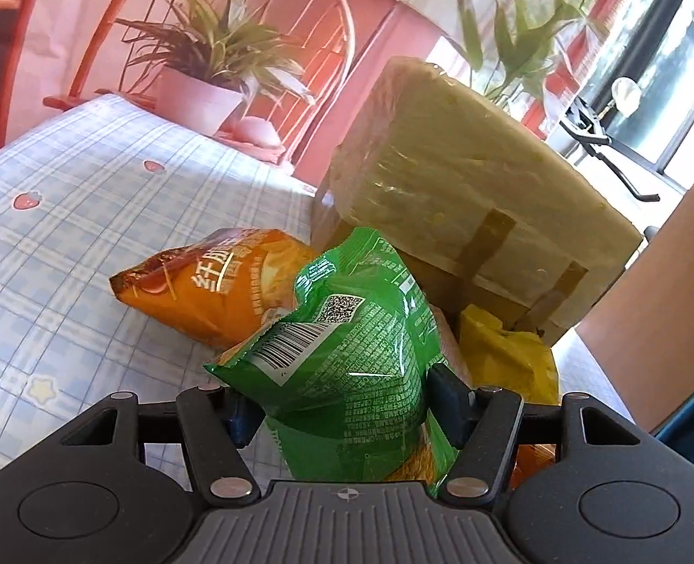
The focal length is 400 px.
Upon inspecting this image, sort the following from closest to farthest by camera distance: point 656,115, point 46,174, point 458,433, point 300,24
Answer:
point 458,433 < point 46,174 < point 300,24 < point 656,115

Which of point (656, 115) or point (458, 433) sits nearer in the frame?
point (458, 433)

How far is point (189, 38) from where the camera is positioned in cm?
47.6

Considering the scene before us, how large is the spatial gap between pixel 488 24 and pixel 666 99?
156.1 centimetres

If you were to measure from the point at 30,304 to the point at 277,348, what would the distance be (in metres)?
0.193

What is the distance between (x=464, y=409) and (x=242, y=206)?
0.361m

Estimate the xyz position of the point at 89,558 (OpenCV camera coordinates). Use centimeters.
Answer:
(-3.7, 4.0, 3.8)

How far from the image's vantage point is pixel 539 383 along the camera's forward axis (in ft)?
1.015

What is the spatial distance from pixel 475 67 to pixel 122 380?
0.737m

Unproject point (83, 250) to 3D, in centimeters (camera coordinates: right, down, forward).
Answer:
(-19.4, -2.2, 24.9)

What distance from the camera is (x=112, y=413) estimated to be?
0.274 feet

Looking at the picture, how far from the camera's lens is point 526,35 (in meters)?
0.615

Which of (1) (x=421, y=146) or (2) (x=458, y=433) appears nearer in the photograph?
(2) (x=458, y=433)

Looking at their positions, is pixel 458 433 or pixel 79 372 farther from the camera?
pixel 79 372

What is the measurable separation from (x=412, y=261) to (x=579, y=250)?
16.7 centimetres

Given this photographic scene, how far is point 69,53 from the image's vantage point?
0.415 m

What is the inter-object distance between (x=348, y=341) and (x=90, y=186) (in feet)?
1.034

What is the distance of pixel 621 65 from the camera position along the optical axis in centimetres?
153.1

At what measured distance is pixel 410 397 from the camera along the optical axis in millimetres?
117

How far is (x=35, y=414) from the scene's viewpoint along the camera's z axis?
5.94 inches

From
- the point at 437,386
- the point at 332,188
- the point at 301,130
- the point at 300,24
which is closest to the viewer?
the point at 437,386

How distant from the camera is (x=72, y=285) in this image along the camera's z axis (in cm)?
22.3

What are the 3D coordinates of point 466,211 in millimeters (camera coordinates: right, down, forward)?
(98, -57, 316)
